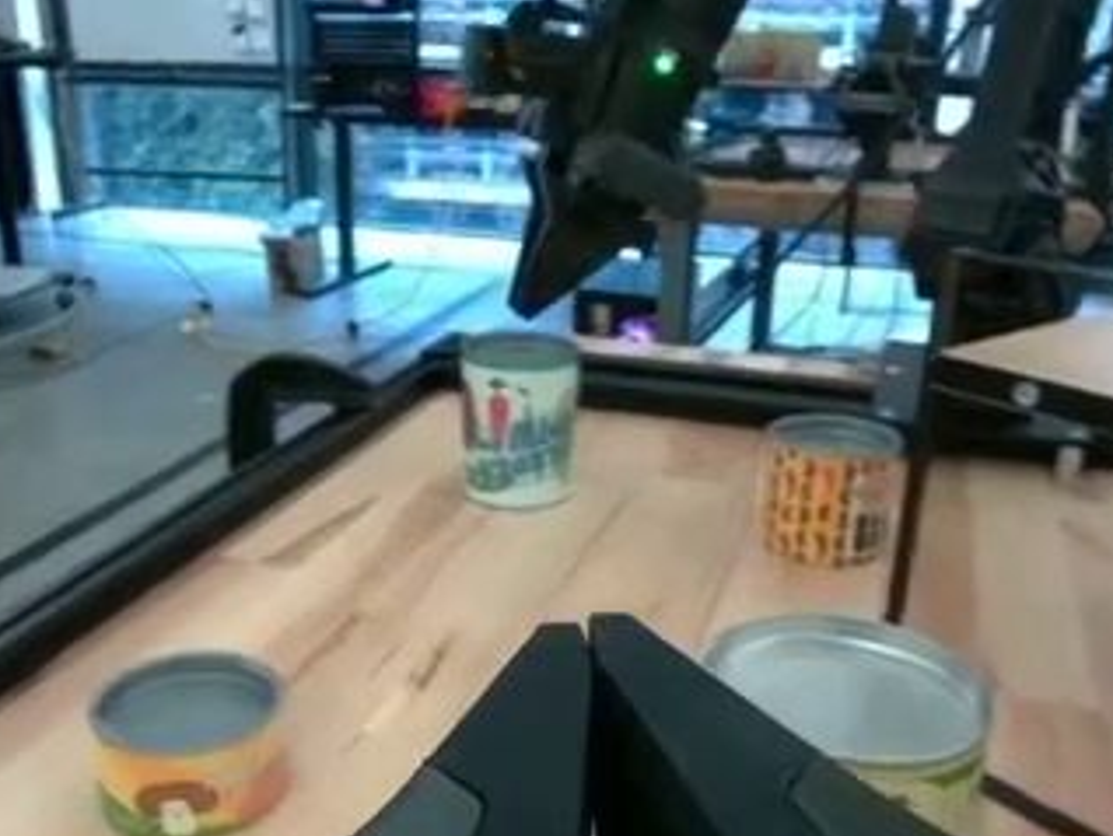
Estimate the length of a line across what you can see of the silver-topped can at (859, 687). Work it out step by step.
Real size ≈ 6.7 cm
Opposite edges: (746, 621), (985, 761)
Size in the image = √((985 - 746)² + (761 - 621)²) = 277 px
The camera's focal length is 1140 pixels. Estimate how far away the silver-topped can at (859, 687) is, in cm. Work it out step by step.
Distance = focal length × real size / size in the image = 1140 × 6.7 / 277 = 27.6 cm
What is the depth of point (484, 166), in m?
4.428
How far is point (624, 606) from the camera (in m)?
0.512
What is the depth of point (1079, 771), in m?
0.399
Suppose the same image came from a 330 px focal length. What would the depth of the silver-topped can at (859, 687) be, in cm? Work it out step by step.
Distance = focal length × real size / size in the image = 330 × 6.7 / 277 = 8.0 cm
